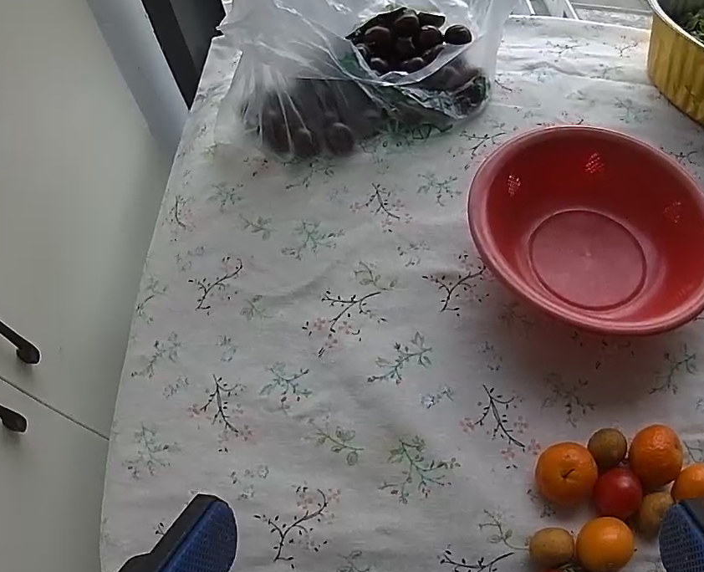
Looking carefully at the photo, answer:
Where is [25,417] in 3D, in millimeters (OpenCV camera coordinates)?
(-292, 100, 377)

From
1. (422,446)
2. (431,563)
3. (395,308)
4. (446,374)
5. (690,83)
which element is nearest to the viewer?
(431,563)

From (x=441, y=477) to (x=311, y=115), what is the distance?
1.060ft

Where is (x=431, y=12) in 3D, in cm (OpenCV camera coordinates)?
(6.9, -28.5, 47.7)

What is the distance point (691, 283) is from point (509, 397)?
15.8 centimetres

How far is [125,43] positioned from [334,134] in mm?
337

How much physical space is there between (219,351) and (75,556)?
25.3 cm

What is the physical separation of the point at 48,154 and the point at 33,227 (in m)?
0.076

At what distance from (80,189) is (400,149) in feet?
1.095

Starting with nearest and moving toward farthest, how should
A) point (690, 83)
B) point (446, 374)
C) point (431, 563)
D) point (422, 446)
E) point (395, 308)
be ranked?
point (431, 563) → point (422, 446) → point (446, 374) → point (395, 308) → point (690, 83)

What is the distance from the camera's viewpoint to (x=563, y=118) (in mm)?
468

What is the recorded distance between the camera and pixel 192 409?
36.7 cm

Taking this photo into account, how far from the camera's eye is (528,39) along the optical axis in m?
0.555

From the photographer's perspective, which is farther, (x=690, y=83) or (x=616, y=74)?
(x=616, y=74)

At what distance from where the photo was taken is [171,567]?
0.274ft

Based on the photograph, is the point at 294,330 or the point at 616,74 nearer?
the point at 294,330

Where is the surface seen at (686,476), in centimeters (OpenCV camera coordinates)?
(20.5, 11.5, 25.4)

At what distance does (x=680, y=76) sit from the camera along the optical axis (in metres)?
0.430

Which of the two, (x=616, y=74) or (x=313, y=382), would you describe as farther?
(x=616, y=74)

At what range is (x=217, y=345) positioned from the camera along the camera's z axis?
0.393m

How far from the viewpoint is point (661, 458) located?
0.260 meters

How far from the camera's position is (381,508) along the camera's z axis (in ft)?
1.009

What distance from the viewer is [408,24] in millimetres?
501
